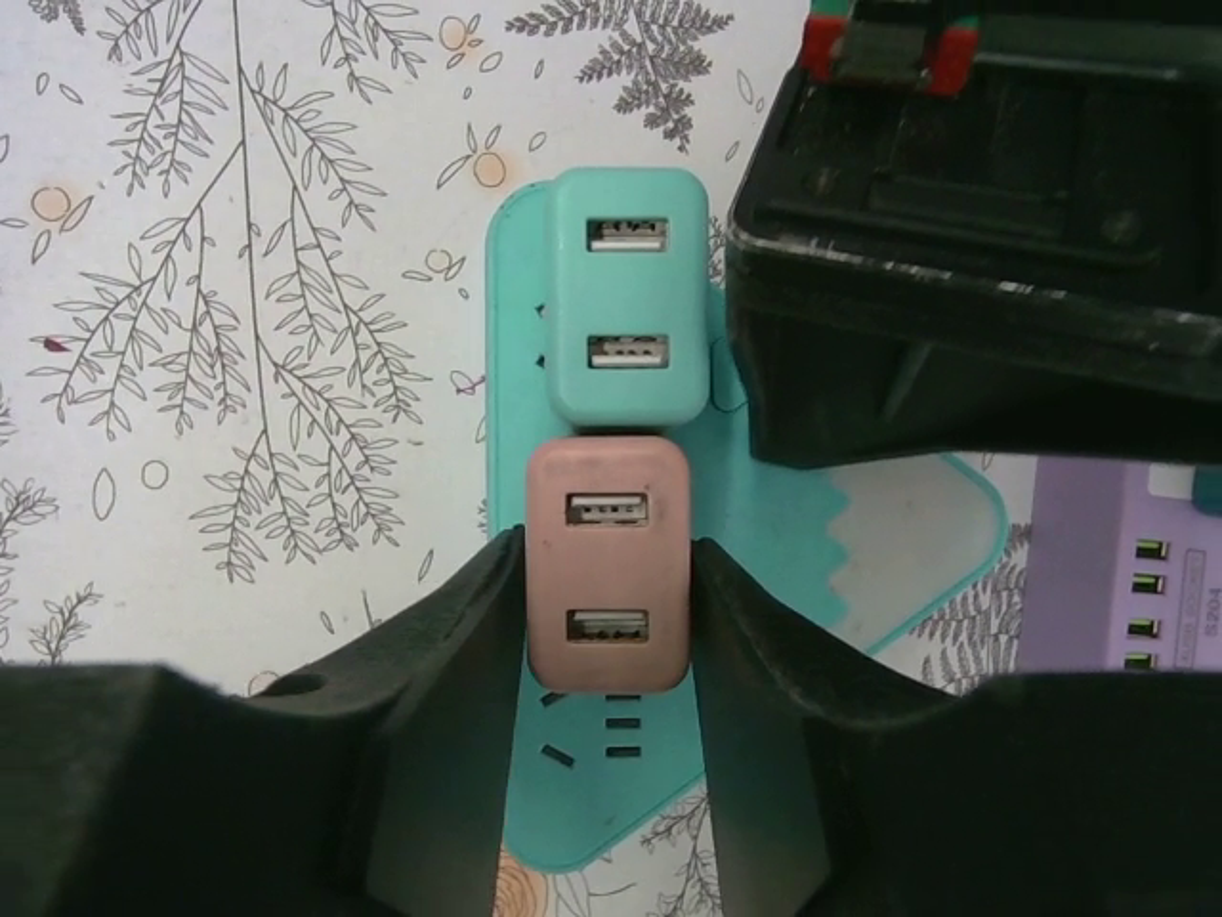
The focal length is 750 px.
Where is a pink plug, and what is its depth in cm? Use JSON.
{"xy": [608, 564], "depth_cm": 11.5}
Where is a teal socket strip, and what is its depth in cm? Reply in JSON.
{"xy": [512, 344], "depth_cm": 16.8}
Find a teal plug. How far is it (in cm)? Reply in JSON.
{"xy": [627, 297], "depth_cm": 11.5}
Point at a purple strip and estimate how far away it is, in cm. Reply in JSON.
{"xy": [1127, 554], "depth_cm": 20.4}
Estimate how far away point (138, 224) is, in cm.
16.8
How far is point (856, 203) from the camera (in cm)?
8.4
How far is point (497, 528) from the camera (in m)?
0.17
